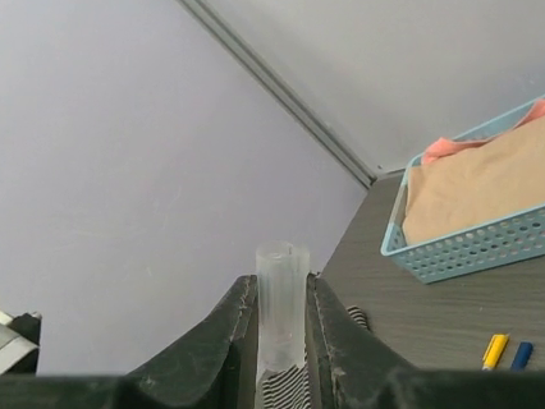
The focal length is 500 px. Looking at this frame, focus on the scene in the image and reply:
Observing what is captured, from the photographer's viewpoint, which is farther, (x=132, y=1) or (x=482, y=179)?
(x=132, y=1)

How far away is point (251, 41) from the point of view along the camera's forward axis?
962 mm

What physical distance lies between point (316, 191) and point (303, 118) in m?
0.150

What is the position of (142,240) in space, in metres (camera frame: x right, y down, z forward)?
(-0.219, 0.062, 0.852)

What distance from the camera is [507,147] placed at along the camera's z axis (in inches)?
25.55

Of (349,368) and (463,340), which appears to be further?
(463,340)

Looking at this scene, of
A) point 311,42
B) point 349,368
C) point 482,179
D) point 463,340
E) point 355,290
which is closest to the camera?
point 349,368

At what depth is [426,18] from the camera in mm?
714

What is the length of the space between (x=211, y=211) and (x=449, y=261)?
1.453ft

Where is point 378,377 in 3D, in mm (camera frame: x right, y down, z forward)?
(16, 26, 73)

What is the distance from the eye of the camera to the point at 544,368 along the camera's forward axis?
0.481 metres

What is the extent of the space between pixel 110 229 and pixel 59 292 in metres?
0.125

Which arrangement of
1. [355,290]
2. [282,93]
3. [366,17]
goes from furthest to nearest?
[282,93] > [355,290] > [366,17]

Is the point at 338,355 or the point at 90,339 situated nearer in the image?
the point at 338,355

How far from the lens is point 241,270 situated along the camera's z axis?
36.77 inches

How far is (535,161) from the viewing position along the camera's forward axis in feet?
1.919

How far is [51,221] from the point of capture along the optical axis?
78.8 cm

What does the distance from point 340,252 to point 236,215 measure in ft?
0.687

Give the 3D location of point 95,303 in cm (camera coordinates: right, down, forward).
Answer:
(-28.3, 15.9, 80.3)

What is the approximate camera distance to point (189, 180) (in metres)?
0.906

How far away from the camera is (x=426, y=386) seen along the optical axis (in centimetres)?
3.3

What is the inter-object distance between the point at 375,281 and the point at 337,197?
0.977 ft

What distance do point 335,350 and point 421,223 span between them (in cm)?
63.1
